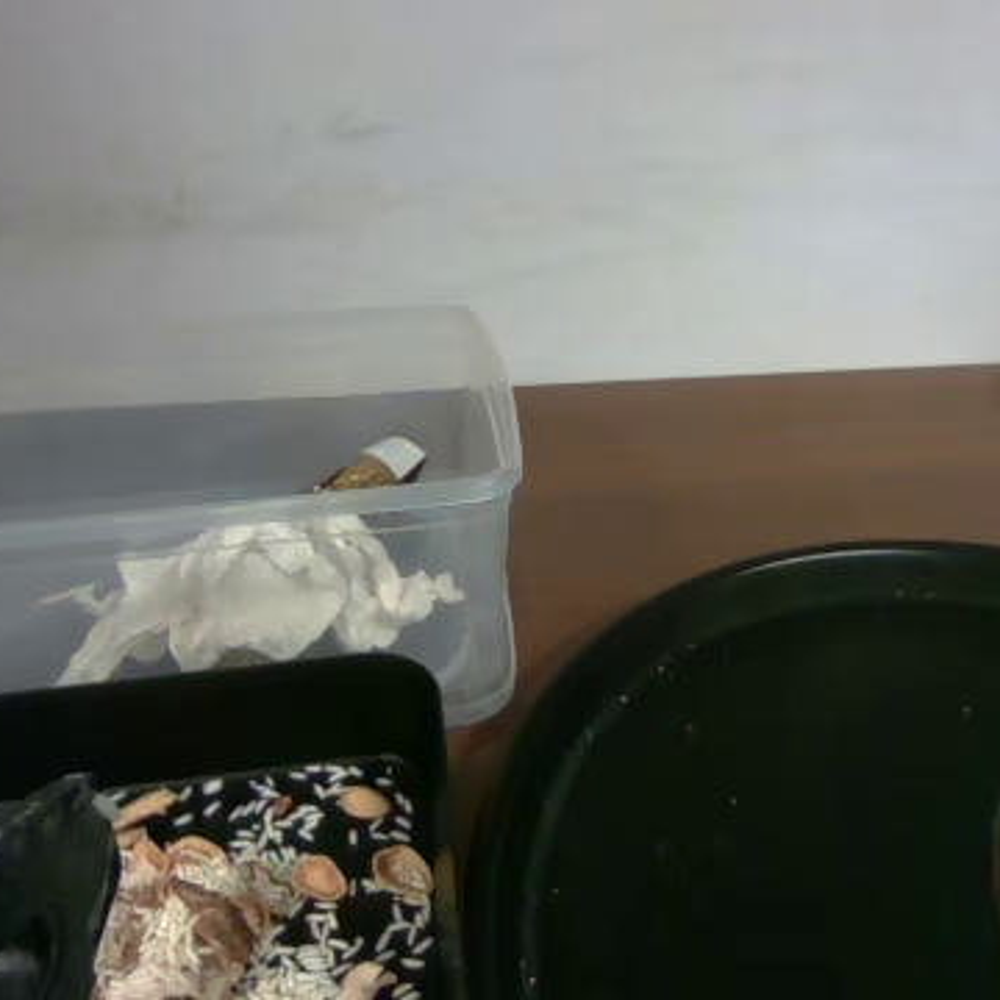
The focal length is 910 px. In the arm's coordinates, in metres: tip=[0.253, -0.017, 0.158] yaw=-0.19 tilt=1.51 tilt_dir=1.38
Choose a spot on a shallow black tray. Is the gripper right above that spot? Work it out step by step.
Shallow black tray: pixel (734, 851)
Going straight down, the gripper lands: below the image
Gap right in the image ≈ 0.058 m
Gap up in the image ≈ 0.133 m
Image right, in the arm's axes = (cos(yaw), sin(yaw)) = (cos(-0.19), sin(-0.19)) = (0.982, -0.189)
Image up, in the arm's axes = (-sin(yaw), cos(yaw)) = (0.189, 0.982)
Move = gap right · image right + gap up · image up = 0.058 · (0.982, -0.189) + 0.133 · (0.189, 0.982) = (0.082, 0.120) m
New position = tip + move = (0.253, -0.017) + (0.082, 0.120) = (0.335, 0.103) m
Distance to move = √(0.082² + 0.120²) = 0.145 m
Lined up (within 0.02 m)? 0.145 ≥ 0.02, so no
